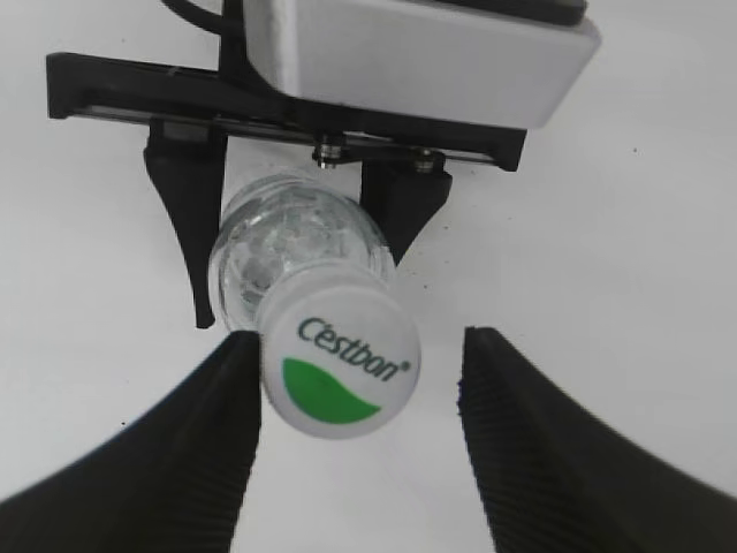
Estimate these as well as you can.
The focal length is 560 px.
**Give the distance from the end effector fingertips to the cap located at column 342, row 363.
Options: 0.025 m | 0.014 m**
0.025 m

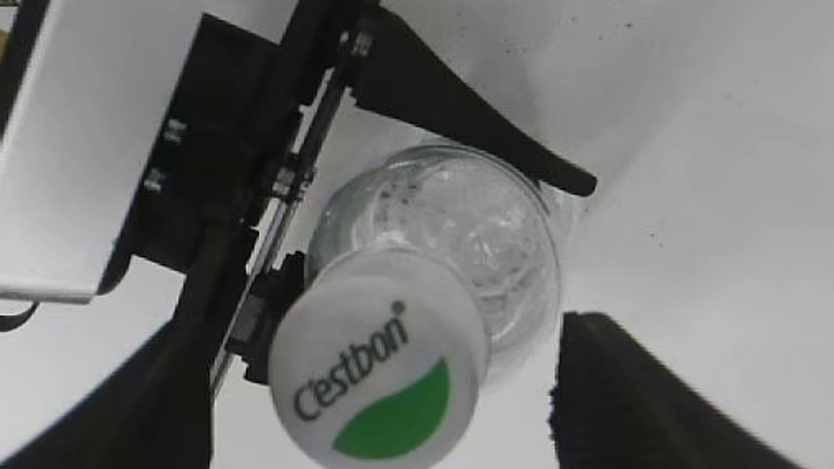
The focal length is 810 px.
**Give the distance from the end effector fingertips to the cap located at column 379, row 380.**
0.016 m.

